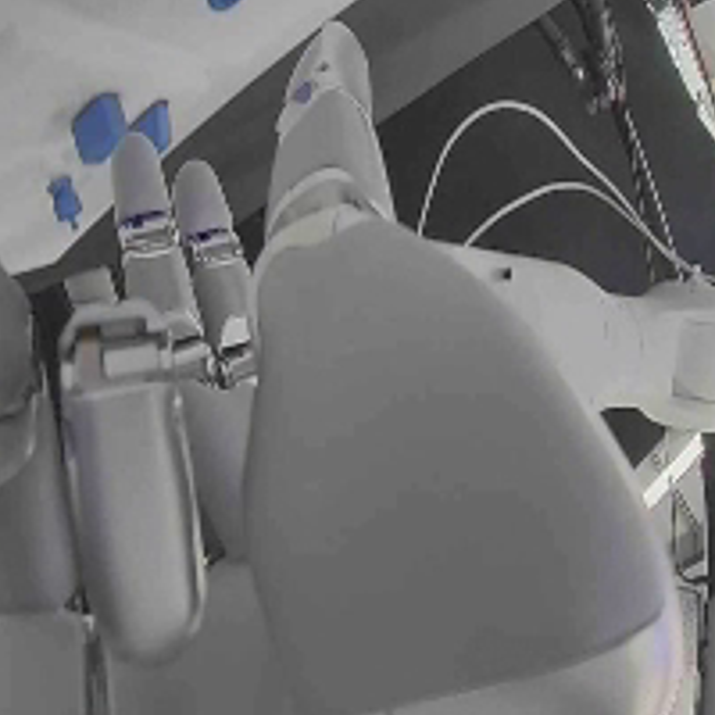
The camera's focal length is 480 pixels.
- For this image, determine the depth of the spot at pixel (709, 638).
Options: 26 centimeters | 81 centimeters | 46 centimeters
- 46 centimeters
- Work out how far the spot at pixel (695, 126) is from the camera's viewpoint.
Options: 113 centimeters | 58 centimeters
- 113 centimeters
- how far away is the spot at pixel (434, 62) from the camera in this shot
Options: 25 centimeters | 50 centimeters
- 50 centimeters
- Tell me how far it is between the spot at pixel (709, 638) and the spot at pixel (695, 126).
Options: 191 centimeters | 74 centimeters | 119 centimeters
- 119 centimeters
